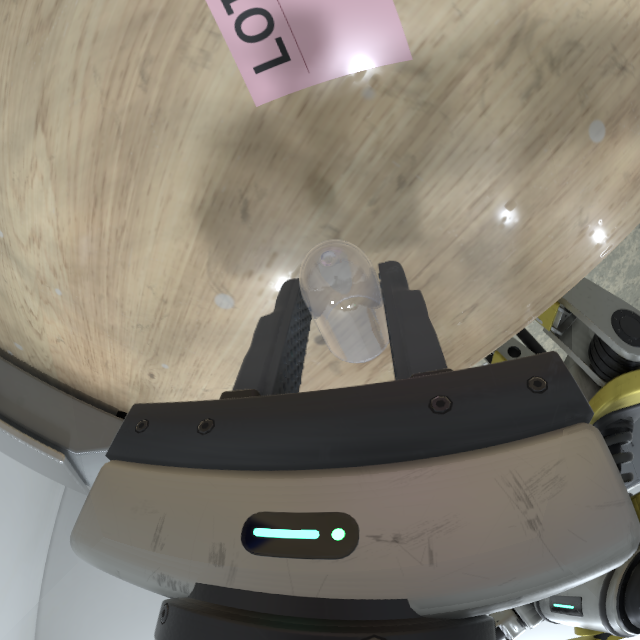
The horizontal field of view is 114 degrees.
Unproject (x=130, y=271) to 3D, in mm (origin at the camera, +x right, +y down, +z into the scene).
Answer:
(-134, -34, 199)

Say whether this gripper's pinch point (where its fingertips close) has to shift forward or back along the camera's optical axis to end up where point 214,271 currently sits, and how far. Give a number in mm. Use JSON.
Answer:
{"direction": "forward", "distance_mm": 47}

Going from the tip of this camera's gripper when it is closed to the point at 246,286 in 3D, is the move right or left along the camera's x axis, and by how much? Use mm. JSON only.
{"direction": "left", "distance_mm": 60}

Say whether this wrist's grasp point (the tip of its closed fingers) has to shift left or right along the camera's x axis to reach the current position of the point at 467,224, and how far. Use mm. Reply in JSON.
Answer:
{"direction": "right", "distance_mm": 74}

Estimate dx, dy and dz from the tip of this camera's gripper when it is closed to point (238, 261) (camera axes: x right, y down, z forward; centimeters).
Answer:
(-6.2, -2.1, 4.1)

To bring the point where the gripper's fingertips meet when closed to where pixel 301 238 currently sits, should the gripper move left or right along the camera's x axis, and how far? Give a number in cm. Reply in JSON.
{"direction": "left", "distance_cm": 2.2}

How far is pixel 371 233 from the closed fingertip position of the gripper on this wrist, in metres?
0.045

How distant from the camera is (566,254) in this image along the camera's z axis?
17.3cm

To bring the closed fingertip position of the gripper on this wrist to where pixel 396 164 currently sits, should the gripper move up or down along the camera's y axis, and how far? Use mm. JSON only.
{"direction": "up", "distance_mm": 63}

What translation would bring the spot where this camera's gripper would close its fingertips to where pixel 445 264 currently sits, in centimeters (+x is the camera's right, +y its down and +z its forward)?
(6.7, -1.9, 3.6)

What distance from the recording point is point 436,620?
0.089 ft

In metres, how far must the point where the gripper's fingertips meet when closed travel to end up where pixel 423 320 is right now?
0.058

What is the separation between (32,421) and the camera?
0.270 m

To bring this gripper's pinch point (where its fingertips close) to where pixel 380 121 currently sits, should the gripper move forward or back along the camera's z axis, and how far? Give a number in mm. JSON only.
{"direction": "back", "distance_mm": 21}

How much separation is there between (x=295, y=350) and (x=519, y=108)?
0.160 metres

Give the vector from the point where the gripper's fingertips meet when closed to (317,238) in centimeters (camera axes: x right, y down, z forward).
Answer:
(-1.3, -3.1, 2.8)

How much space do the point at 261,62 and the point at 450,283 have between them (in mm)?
169

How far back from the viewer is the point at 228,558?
0.040 meters

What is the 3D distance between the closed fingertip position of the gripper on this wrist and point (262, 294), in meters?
0.078

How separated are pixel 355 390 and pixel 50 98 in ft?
0.720
